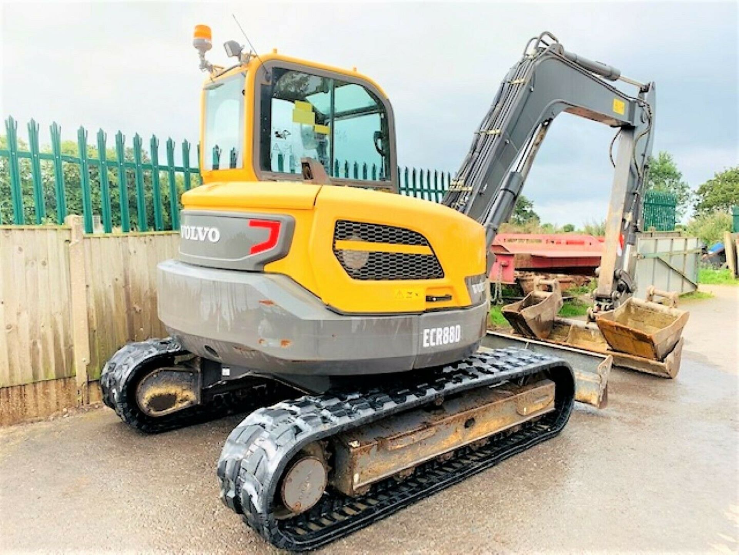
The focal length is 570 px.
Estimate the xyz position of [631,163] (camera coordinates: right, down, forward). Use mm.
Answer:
(3105, -1344, 6762)

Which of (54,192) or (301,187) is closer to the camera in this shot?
(301,187)

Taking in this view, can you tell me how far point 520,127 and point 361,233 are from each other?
2.73 metres

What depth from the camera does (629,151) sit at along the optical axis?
6.74 metres

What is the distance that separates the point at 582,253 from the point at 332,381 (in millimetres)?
7883

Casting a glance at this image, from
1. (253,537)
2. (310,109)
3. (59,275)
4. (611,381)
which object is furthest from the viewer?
(611,381)

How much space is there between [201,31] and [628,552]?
383 cm

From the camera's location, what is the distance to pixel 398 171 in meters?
4.26

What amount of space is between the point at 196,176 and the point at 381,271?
330cm

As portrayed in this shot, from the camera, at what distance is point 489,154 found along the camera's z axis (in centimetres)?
504

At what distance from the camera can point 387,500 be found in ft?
11.0

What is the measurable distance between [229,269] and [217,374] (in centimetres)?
155

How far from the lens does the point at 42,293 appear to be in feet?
15.8

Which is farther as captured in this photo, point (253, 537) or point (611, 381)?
point (611, 381)

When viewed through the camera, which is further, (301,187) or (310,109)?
(310,109)

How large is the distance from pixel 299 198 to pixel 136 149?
3062mm

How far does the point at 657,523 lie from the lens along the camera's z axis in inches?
127

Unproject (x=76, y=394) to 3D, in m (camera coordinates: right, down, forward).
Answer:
(-2.58, 1.03, 5.03)

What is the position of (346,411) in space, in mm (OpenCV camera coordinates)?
(-127, 731, 3119)

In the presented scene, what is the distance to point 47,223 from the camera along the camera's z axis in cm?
489

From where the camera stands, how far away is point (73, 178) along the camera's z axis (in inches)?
199

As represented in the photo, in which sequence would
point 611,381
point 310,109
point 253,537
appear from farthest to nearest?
point 611,381 > point 310,109 > point 253,537

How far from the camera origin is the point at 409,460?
3469 mm
